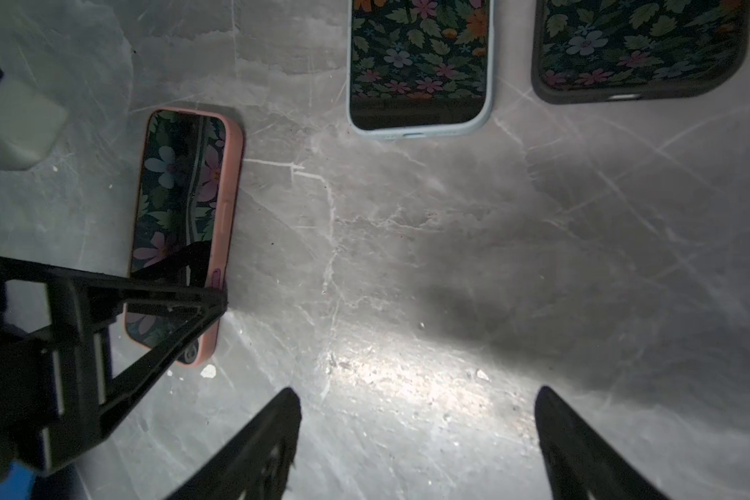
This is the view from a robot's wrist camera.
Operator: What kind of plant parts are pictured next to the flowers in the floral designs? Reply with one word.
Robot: Leaves
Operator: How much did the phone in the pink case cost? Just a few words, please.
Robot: Can't tell from the photo.
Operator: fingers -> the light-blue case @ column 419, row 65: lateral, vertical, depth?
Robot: right 0.5 cm; up 9.8 cm; forward 9.4 cm
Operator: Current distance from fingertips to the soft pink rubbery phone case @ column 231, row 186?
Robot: 16.0 cm
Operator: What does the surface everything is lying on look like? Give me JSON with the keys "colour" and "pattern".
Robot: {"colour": "grey", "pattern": "marble-like veins"}
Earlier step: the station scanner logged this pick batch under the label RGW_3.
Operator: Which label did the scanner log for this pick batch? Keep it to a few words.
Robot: Label RGW_3
